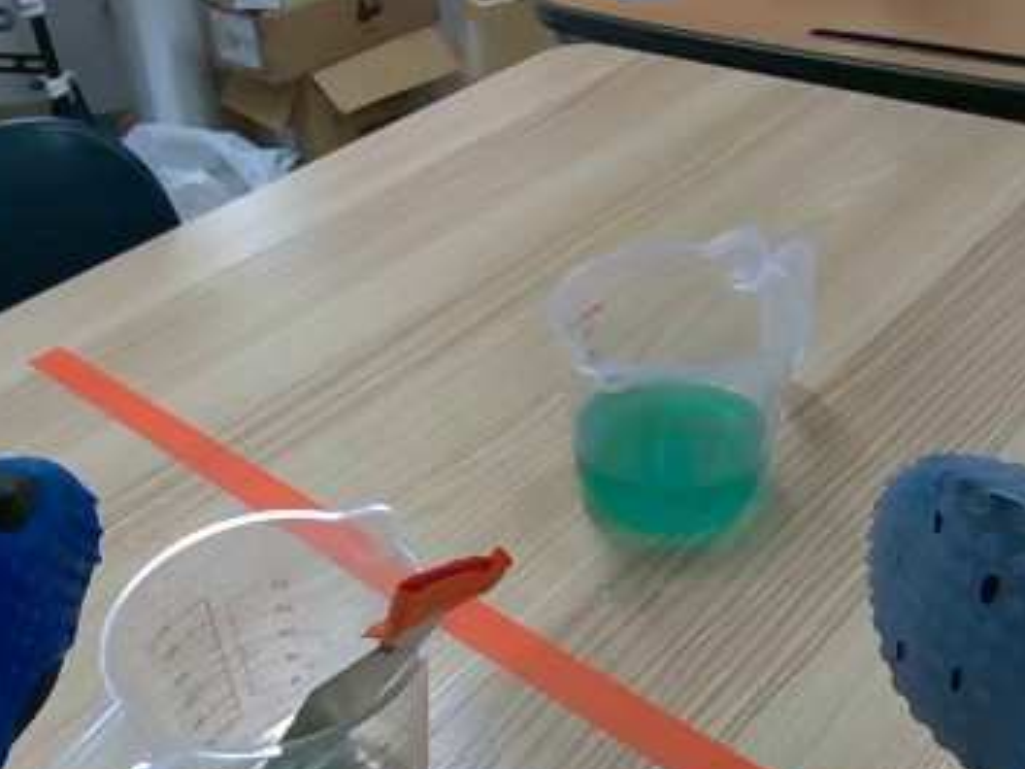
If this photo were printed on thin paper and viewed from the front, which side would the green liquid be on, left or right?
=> Right
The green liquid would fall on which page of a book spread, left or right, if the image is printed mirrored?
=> Left
